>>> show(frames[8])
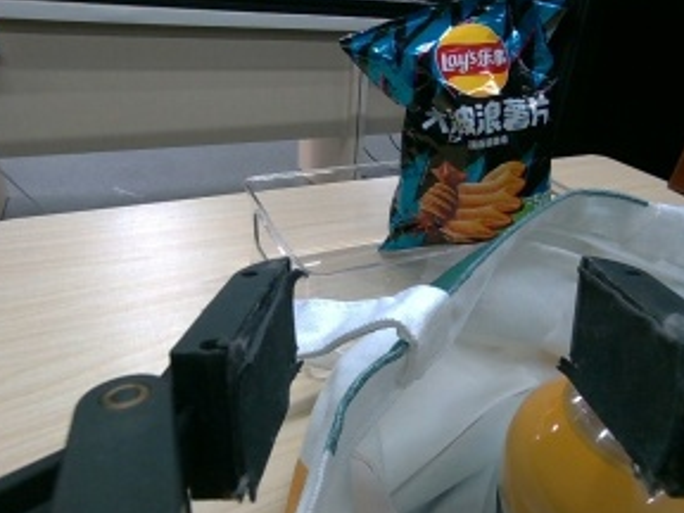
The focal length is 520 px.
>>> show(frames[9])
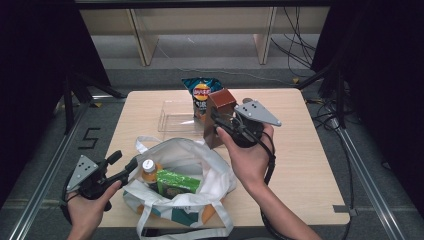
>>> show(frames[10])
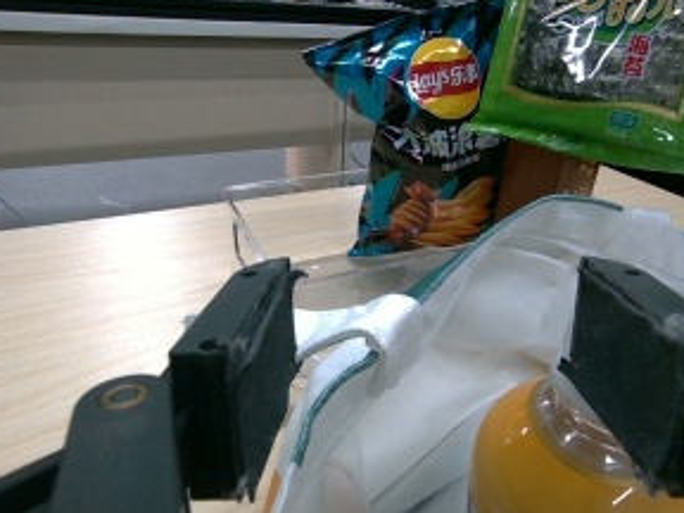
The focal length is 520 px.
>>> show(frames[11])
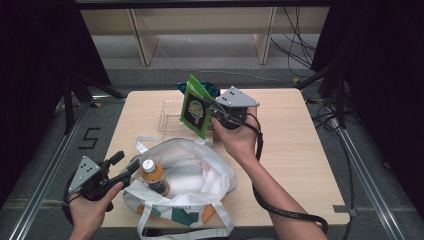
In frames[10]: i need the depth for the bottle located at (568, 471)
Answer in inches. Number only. 4.6
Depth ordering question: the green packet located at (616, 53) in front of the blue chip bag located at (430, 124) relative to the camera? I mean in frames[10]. yes
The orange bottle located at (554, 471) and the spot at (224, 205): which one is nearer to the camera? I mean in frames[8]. orange bottle located at (554, 471)
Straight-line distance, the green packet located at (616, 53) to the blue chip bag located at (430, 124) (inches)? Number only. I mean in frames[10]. 5.1
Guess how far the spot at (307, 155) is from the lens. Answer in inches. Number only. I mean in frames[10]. 80.8
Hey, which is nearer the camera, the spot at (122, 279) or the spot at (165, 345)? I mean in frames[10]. spot at (165, 345)
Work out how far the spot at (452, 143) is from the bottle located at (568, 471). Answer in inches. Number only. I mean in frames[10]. 11.3
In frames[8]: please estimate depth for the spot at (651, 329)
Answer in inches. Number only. 2.8
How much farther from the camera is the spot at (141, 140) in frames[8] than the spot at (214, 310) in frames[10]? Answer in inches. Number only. 59.0
